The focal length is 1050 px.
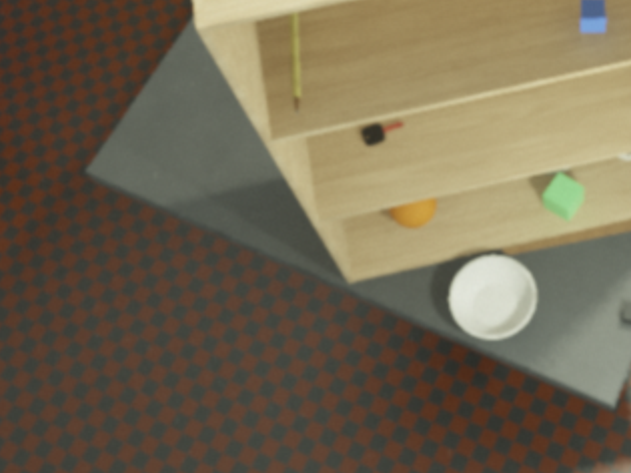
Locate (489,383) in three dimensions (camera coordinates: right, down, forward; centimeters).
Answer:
(35.8, 30.4, 216.5)

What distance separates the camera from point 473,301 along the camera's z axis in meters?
1.332

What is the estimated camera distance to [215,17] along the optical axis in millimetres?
849

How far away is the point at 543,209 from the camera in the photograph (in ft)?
4.440

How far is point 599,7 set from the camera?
38.25 inches

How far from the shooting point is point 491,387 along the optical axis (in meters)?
2.161

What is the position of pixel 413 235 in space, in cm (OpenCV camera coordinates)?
(12.9, -0.1, 138.3)

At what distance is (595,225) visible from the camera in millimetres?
1330

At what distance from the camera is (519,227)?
1352 millimetres

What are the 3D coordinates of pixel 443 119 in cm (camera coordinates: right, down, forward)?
(14.8, -13.6, 121.4)

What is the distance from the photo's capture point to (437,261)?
53.69 inches

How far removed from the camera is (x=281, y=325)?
91.44 inches
